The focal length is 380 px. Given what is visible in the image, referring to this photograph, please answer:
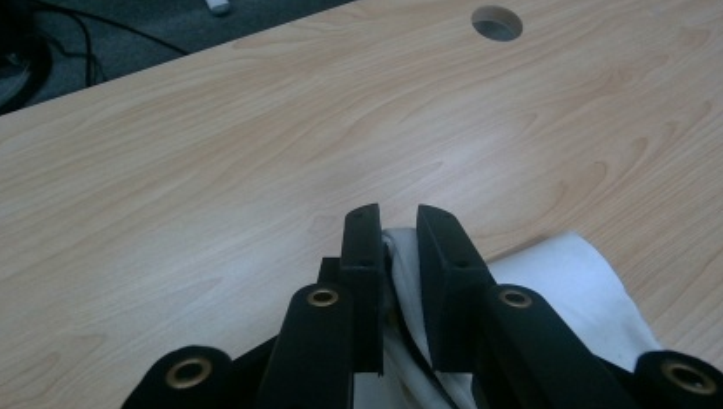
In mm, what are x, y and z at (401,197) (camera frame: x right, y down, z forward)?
(29, -5, 273)

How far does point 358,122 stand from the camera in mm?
299

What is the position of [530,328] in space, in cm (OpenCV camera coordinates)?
(2.7, 2.0, 6.0)

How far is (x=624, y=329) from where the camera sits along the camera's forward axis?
229mm

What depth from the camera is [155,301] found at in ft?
0.76

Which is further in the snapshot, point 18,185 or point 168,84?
point 168,84

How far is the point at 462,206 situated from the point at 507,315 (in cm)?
21.5

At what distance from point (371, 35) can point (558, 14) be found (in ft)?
0.62

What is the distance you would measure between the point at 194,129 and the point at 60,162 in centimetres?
9.6

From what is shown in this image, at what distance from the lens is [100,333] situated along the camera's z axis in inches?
8.74

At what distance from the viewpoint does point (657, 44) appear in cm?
36.0

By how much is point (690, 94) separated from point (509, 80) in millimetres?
163

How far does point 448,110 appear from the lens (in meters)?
0.31

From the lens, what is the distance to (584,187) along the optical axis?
0.28 metres

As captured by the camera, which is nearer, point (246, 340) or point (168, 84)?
point (246, 340)

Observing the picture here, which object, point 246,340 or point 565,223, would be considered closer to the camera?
point 246,340

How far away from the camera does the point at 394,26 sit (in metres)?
0.35
